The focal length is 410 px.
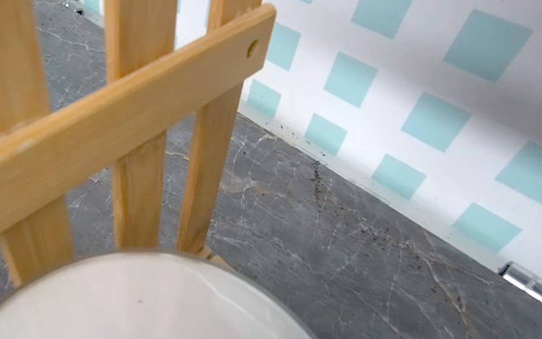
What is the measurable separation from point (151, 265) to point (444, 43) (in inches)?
10.06

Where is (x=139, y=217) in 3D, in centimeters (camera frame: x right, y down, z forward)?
(-4.7, 1.6, 14.4)

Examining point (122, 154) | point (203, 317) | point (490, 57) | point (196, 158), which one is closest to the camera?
point (203, 317)

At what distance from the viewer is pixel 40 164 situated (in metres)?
0.09

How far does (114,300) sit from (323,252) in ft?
0.65

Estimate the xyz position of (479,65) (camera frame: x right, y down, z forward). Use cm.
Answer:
(11.2, -5.4, 29.6)

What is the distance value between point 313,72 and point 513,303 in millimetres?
186

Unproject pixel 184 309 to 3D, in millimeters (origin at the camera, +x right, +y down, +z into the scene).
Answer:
(-19, 29, 89)

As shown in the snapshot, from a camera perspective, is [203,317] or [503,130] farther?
[503,130]

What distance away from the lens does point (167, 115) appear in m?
0.12

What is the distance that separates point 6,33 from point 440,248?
0.28 meters

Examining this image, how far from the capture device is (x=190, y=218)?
0.624 ft

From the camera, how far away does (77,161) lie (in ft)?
0.32

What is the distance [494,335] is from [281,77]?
215 millimetres

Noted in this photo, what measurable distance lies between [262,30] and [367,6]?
189 millimetres

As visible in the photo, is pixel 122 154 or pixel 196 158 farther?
pixel 196 158

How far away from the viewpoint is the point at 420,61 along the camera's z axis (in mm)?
309

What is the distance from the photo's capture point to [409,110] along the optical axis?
32.7 cm

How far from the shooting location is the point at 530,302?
0.940 feet

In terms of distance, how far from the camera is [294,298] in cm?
24.3

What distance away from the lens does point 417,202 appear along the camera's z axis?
13.86 inches

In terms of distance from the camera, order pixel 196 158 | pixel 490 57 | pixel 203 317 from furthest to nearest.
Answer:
1. pixel 490 57
2. pixel 196 158
3. pixel 203 317
